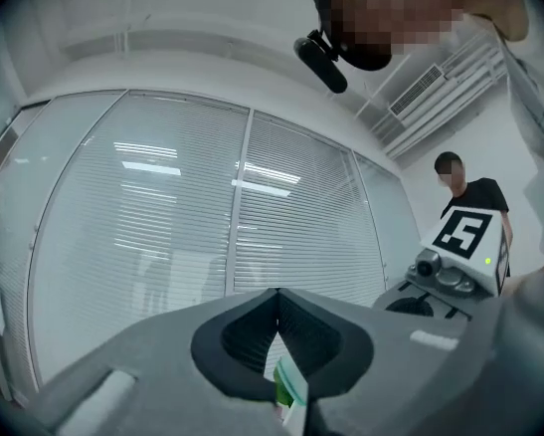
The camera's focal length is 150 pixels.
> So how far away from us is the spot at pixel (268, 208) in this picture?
32.3 inches
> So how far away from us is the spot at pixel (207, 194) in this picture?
28.7 inches
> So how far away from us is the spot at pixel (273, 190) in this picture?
34.6 inches
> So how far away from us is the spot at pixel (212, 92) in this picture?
40.9 inches
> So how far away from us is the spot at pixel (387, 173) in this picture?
64.2 inches
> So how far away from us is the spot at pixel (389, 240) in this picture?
43.7 inches
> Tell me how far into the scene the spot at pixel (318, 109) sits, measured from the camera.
61.3 inches
